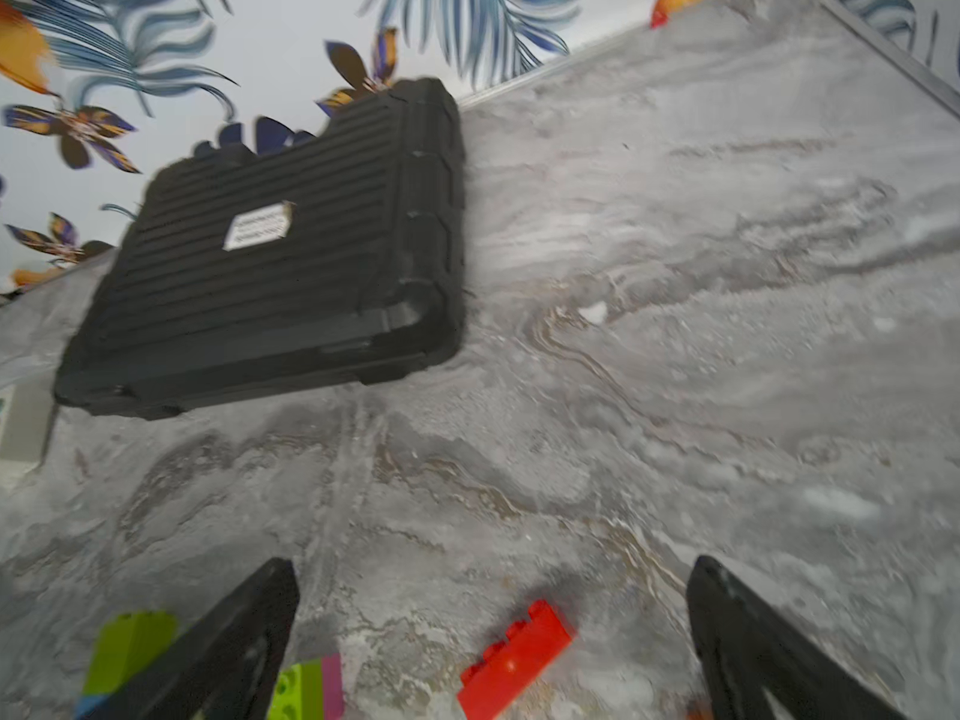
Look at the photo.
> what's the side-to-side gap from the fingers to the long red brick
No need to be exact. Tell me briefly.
It comes to 9 millimetres to the right.
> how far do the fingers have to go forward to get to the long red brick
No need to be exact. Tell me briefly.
Around 58 millimetres forward.
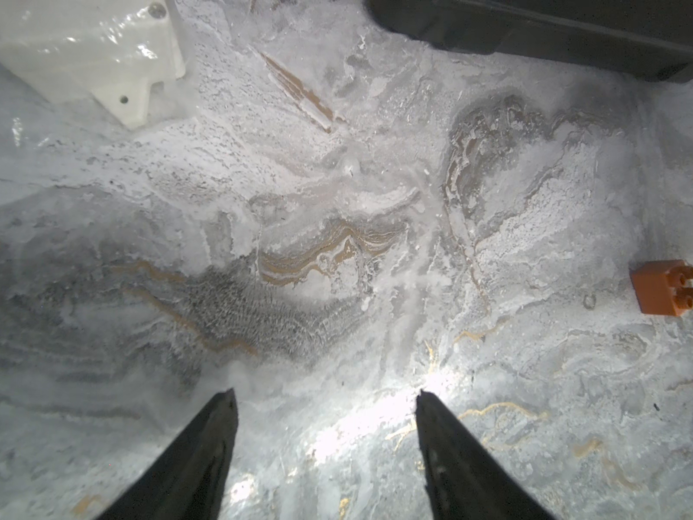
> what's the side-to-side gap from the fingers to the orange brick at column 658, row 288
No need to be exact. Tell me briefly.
It comes to 246 millimetres to the right.
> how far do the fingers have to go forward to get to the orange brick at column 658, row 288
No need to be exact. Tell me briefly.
Around 116 millimetres forward.
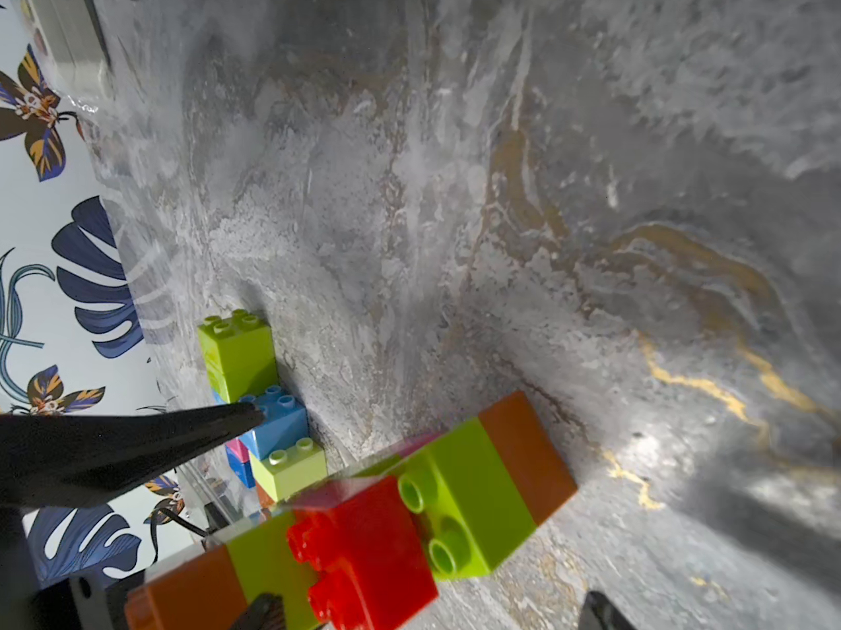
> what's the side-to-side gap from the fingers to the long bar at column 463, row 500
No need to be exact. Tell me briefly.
It comes to 6 millimetres to the right.
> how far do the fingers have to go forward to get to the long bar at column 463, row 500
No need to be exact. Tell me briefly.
Around 18 millimetres forward.
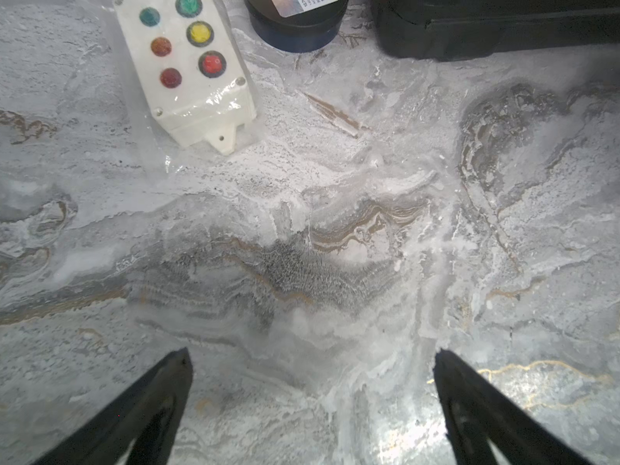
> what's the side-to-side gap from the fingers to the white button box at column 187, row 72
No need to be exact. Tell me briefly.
It comes to 73 millimetres to the left.
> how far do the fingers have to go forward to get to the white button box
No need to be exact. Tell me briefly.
Around 110 millimetres forward.
